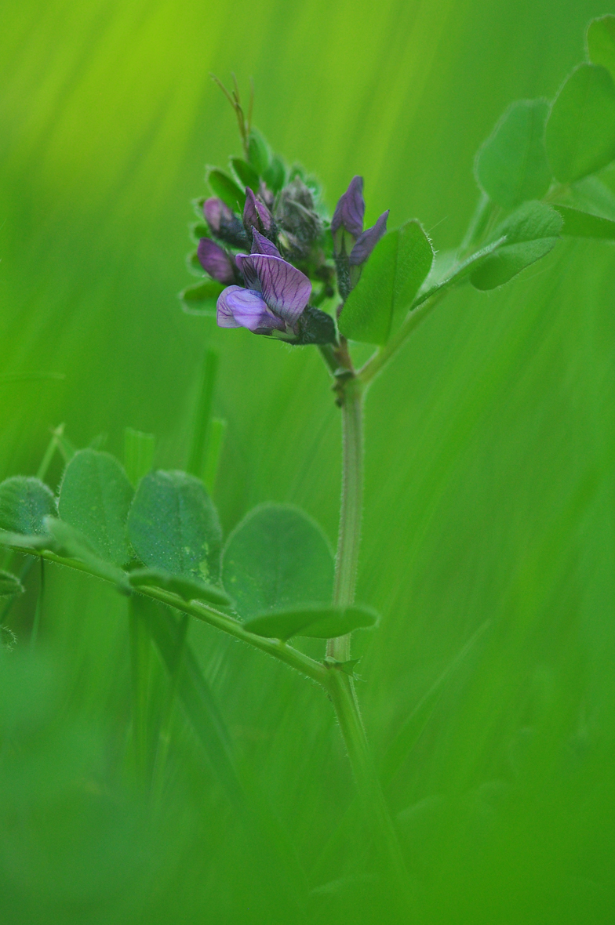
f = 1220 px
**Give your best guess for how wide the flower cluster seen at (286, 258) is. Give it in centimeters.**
2.1 cm

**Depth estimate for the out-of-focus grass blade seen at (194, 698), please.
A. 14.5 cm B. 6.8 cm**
A. 14.5 cm

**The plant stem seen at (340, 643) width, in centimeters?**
0.2 cm

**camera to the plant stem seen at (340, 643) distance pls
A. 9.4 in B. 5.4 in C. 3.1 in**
B. 5.4 in

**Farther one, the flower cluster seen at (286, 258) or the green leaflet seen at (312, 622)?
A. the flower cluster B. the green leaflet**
A. the flower cluster

